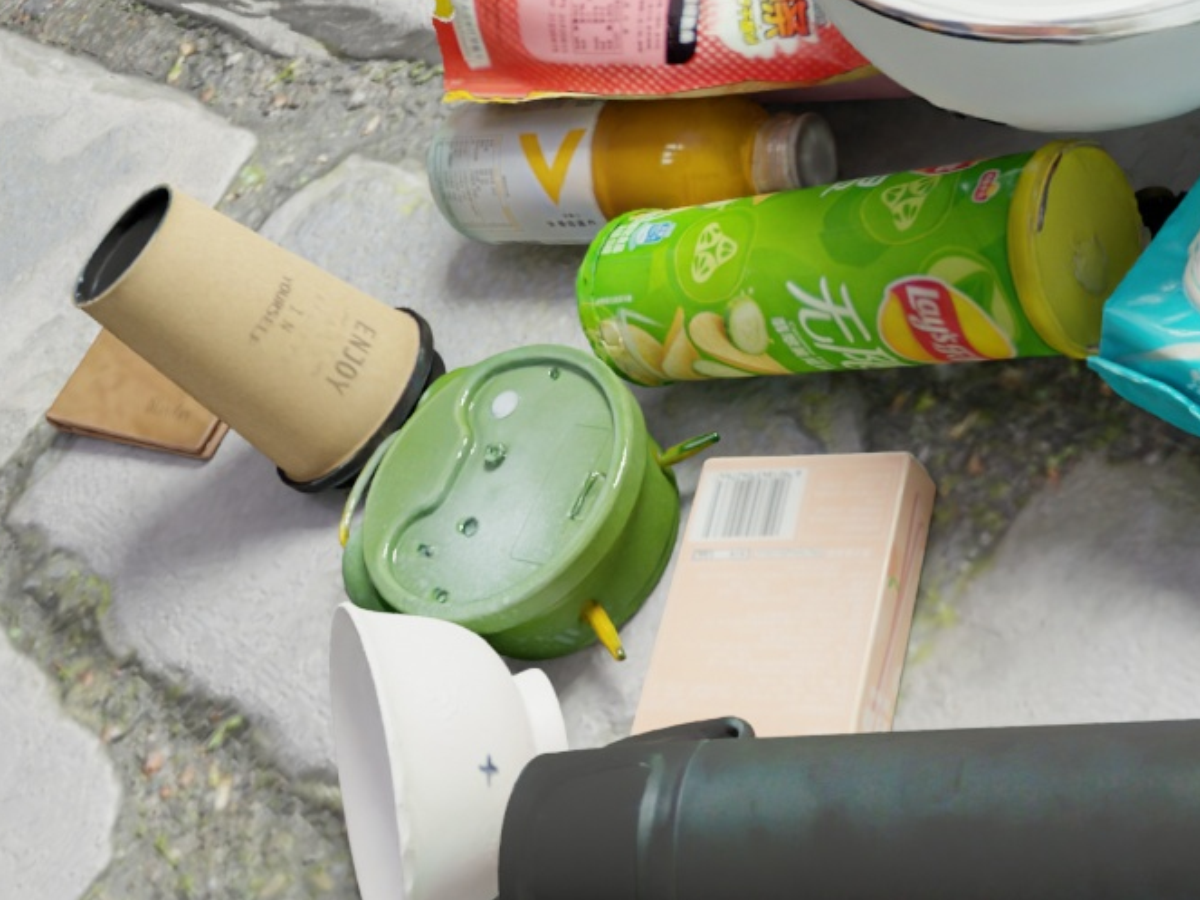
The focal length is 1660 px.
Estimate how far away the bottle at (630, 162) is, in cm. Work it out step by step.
Edges: (429, 175), (837, 167)
Physical size across the view ≈ 17.6 cm
Size in the image = √((837 − 429)² + (175 − 167)²) = 408 px
Distance = focal length × physical size ÷ size in the image = 1660 × 17.6 ÷ 408 = 71.6 cm
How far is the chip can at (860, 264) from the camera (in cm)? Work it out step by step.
Edges: (582, 333), (1150, 235)
Physical size across the view ≈ 20.8 cm
Size in the image = √((1150 − 582)² + (333 − 235)²) = 576 px
Distance = focal length × physical size ÷ size in the image = 1660 × 20.8 ÷ 576 = 59.9 cm
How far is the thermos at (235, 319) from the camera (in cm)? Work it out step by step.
Edges: (126, 209), (392, 433)
Physical size across the view ≈ 14.7 cm
Size in the image = √((392 − 126)² + (433 − 209)²) = 348 px
Distance = focal length × physical size ÷ size in the image = 1660 × 14.7 ÷ 348 = 70.1 cm
